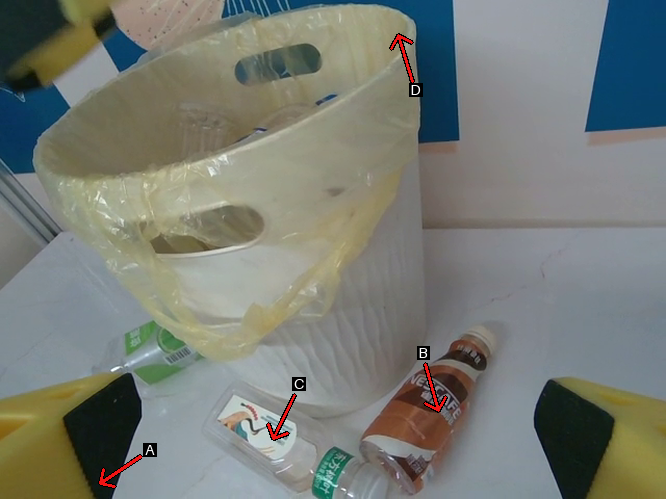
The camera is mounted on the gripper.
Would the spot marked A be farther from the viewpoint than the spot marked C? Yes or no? no
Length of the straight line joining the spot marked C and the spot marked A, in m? 0.276 meters
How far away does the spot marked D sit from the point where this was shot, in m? 0.297 meters
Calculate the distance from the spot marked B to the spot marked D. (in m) 0.288 meters
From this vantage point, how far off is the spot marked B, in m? 0.323 meters
